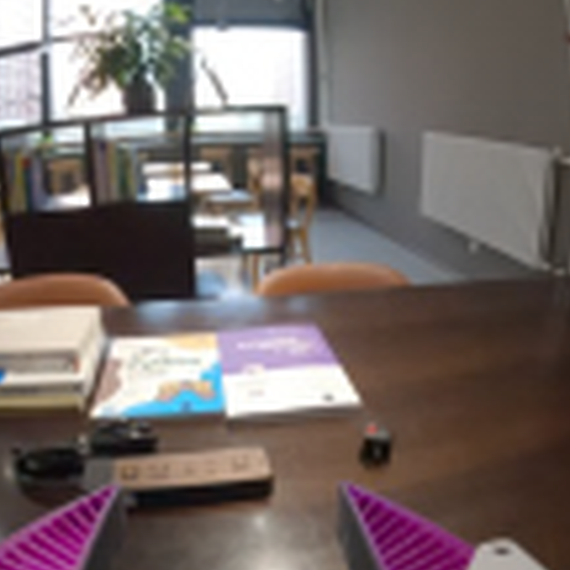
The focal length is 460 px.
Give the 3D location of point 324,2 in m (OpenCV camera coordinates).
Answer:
(0.681, -3.942, 5.576)

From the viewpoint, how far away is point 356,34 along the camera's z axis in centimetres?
487.7

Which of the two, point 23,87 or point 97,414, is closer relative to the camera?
point 97,414

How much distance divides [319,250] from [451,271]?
1.309m

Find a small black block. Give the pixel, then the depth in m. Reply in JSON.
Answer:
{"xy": [50, 467], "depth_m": 0.485}

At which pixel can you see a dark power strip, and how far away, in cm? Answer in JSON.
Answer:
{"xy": [176, 472], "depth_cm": 48.5}

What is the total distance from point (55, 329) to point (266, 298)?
0.539 m

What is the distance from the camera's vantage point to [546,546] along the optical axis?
1.302 feet

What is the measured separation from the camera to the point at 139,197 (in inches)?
70.30

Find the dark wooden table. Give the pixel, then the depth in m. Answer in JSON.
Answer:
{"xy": [504, 382], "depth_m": 0.732}

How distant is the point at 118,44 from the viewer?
162.1cm

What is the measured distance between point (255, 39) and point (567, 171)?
195.21 inches

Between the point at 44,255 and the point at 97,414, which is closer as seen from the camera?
the point at 97,414

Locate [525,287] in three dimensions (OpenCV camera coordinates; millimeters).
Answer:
(692, -1, 1194)

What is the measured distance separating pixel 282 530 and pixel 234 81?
6400 mm

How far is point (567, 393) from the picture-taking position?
69.3 centimetres

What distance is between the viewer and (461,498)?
48.8cm

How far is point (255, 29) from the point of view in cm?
581.5

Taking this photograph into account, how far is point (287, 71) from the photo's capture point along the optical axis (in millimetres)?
6107

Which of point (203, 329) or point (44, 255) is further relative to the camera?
point (44, 255)
